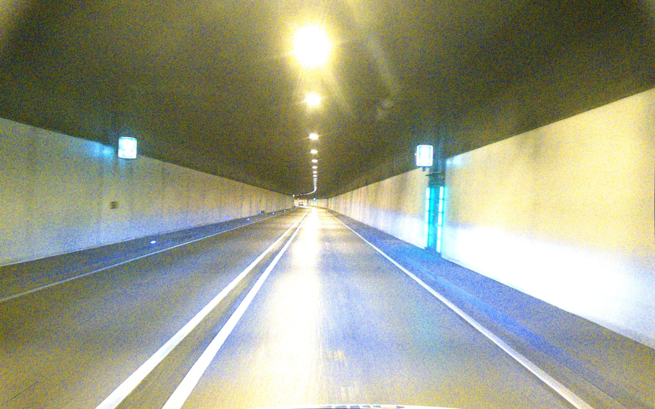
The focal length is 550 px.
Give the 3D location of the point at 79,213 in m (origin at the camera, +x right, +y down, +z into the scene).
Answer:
(-6.43, 0.30, 14.01)

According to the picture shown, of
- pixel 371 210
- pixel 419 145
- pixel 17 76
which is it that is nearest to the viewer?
pixel 17 76

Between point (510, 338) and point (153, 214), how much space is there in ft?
53.3

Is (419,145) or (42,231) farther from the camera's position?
(419,145)

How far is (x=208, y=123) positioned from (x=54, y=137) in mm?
13907

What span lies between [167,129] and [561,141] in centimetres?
1668

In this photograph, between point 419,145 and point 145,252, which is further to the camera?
point 419,145

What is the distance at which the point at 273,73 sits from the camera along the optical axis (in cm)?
1499

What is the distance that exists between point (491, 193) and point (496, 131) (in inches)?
47.5

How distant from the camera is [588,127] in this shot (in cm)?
736

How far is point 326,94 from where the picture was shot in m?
17.6

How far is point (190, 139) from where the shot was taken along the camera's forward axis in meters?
25.4

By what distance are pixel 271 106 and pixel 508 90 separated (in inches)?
471

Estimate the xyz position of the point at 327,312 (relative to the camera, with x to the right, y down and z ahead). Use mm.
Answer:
(-75, 1523, 7924)

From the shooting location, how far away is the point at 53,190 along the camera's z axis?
12500 mm

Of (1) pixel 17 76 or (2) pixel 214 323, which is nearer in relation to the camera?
(2) pixel 214 323

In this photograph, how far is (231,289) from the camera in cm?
965

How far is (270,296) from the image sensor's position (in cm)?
920

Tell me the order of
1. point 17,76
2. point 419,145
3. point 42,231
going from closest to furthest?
point 17,76, point 42,231, point 419,145

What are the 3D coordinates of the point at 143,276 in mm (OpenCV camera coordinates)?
(-3763, 1429, 10914)

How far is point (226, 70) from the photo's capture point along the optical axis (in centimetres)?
1485

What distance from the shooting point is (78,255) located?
41.8 feet

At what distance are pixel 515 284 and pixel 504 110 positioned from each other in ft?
10.6
